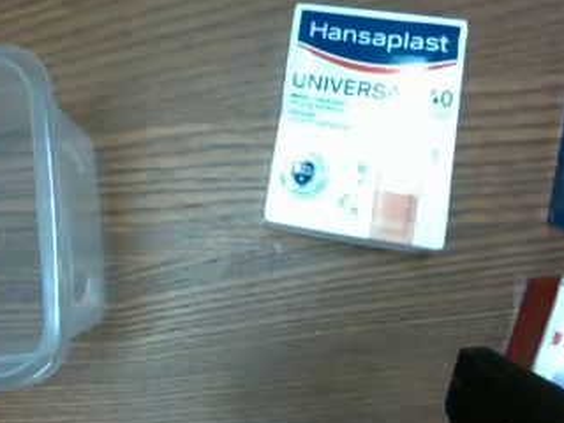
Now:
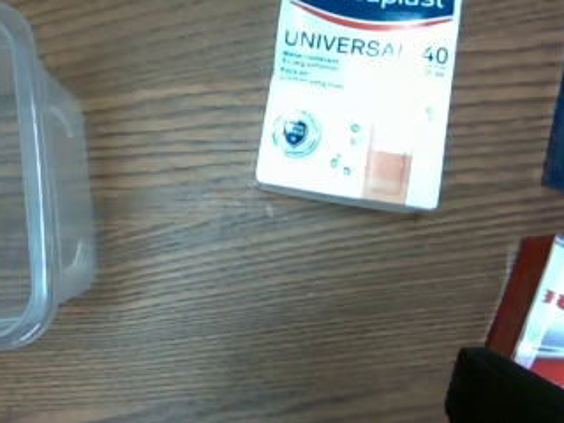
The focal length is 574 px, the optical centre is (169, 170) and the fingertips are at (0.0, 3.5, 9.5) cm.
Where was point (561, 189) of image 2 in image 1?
out of view
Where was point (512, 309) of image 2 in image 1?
[520, 349]
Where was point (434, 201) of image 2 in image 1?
[440, 241]
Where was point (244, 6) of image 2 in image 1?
[252, 47]
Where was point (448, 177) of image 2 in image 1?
[454, 216]
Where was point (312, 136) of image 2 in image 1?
[320, 176]
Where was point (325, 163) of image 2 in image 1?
[332, 202]
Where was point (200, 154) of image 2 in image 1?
[209, 191]
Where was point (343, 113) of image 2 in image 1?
[350, 154]
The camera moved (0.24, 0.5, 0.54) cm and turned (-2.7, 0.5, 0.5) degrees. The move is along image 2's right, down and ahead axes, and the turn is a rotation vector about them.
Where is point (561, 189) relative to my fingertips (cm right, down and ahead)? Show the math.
Same point in image 1: out of view, so can't triangulate
Estimated depth ≈ 26.5 cm
Right of the camera ≈ 18.3 cm
Down from the camera ≈ 0.9 cm
Offset = (right, down, depth) − fingertips = (18.3, 0.9, 26.5) − (0.0, 3.5, 9.5) = (18.3, -2.6, 17.0) cm
Between the fingers? no
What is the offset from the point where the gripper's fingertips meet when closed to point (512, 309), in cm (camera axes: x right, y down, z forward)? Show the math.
Same point in image 1: (520, 349)
Lens distortion: small
With the camera's turn undone = (520, 349) rotated by (2.7, -0.5, -0.5) degrees = (510, 316)
Shift in y = 316 − 309 = 7 px, too small to triangulate
Estimated depth ≈ 25.6 cm
Right of the camera ≈ 15.5 cm
Down from the camera ≈ 6.3 cm
Offset = (right, down, depth) − fingertips = (15.5, 6.3, 25.6) − (0.0, 3.5, 9.5) = (15.5, 2.8, 16.1) cm
Between the fingers? no
